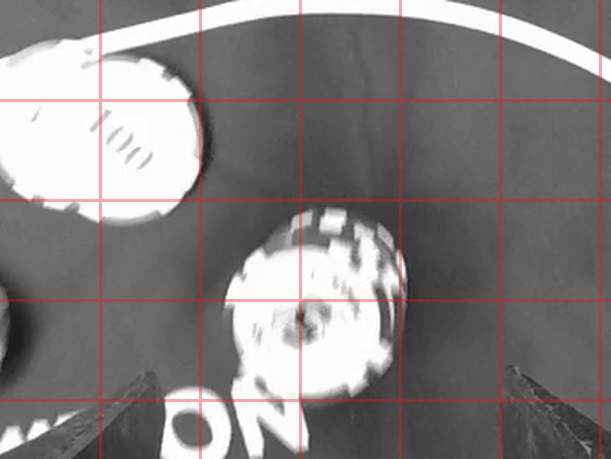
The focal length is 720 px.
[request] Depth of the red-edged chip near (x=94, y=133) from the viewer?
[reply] 18.6 cm.
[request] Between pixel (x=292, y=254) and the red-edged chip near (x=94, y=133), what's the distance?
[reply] 5.9 cm.
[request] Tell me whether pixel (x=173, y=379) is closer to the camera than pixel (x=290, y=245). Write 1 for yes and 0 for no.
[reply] 0
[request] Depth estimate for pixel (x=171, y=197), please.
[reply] 18.7 cm.
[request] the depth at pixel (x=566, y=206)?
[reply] 18.6 cm.
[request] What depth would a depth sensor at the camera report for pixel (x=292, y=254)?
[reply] 17.1 cm.
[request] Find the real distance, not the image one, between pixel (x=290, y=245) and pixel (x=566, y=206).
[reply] 7.4 cm.
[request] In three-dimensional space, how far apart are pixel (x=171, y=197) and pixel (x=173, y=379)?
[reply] 5.2 cm.
